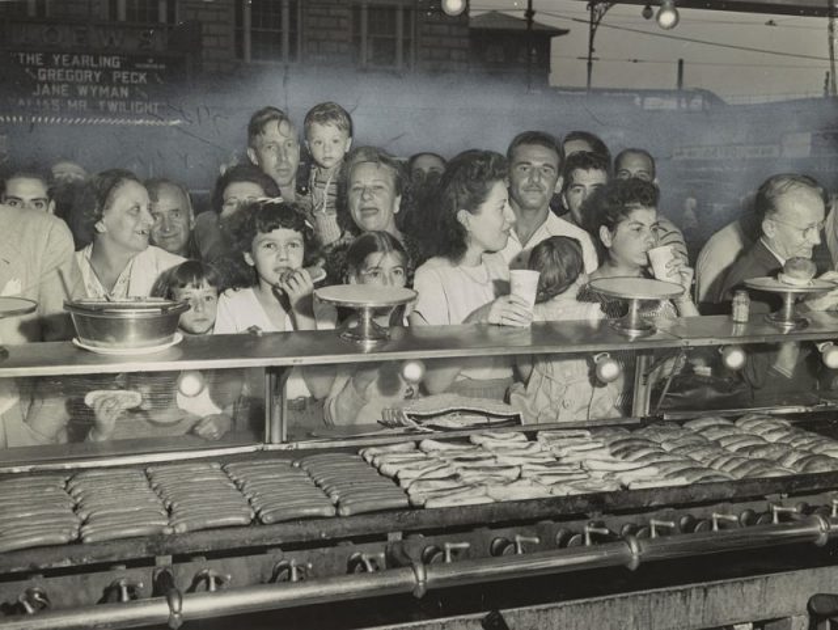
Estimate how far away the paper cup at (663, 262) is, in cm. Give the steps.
Opposite edges: (665, 245), (665, 281)
Physical span ≈ 21.1 cm
Span in the image = 281 − 245 = 36 px
Focal length ≈ 950 px
Depth = focal length × physical span / span in the image = 950 × 21.1 / 36 = 556.8 cm
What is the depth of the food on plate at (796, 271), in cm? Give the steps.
Opposite edges: (778, 273), (816, 272)
Physical span ≈ 21.5 cm
Span in the image = √((816 − 778)² + (273 − 272)²) = 38 px
Depth = focal length × physical span / span in the image = 950 × 21.5 / 38 = 537.5 cm
